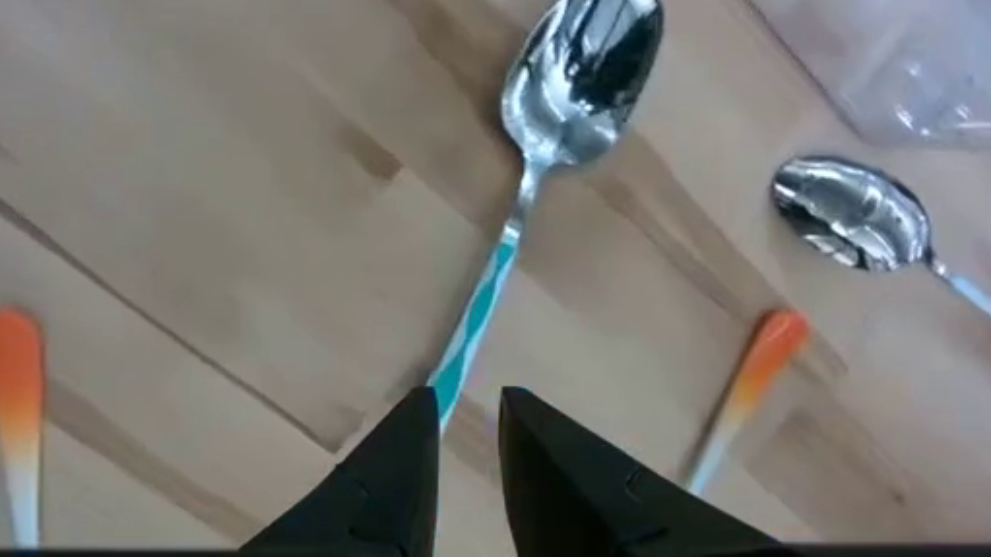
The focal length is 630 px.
> Gripper pointing at the shiny-bowled metal spoon at [551, 132] with under 0.03 meters of offset from its axis? (Y/N)
N
> I'd like the distance from the camera to the shiny-bowled metal spoon at [551, 132]. (in meters) No need to be exact. Tell me briefly.
The shiny-bowled metal spoon at [551, 132] lies at roughly 0.19 meters from the camera.
